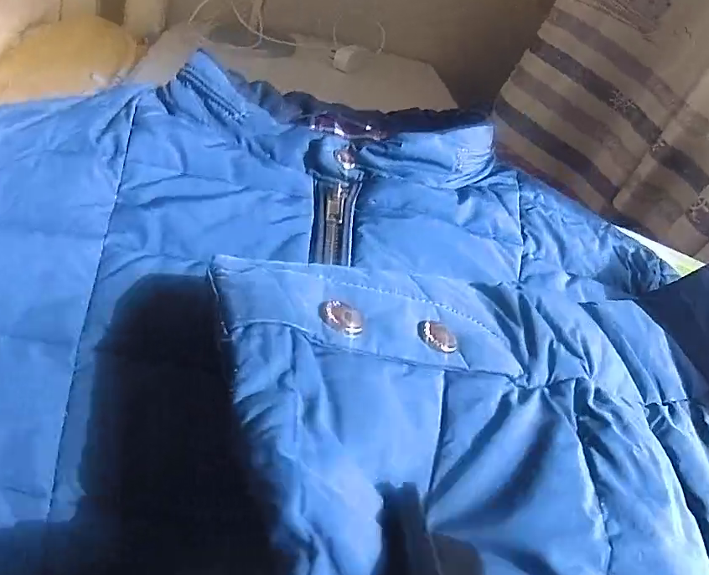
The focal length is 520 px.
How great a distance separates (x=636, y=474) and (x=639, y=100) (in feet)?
2.279

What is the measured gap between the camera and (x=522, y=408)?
15.1 centimetres

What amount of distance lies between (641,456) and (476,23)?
3.156 ft

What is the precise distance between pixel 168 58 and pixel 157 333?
0.685 meters

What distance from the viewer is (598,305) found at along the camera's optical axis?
0.216 meters

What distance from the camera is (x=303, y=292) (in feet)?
0.492

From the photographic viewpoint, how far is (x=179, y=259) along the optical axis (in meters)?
0.183

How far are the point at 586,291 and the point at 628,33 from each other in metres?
0.599

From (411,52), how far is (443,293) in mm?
906

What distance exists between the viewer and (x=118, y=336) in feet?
0.505

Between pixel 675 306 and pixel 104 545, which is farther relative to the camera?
pixel 675 306

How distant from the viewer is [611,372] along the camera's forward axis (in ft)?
0.596

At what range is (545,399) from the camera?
15.7cm

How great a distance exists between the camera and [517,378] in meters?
0.160

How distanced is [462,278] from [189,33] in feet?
2.582

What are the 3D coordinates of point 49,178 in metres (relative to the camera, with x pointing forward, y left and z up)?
(0.194, 0.130, 0.052)

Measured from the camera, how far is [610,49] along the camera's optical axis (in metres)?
0.634

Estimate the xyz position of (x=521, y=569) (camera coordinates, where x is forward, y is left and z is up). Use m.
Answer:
(0.118, -0.045, -0.073)

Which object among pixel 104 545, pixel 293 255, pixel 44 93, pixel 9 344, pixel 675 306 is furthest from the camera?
pixel 44 93

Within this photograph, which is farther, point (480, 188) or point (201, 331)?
point (480, 188)

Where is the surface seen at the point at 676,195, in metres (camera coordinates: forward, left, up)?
(0.548, -0.394, 0.130)

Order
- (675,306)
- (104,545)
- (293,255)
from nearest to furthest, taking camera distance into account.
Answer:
(104,545)
(293,255)
(675,306)

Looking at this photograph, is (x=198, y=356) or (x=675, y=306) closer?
(x=198, y=356)
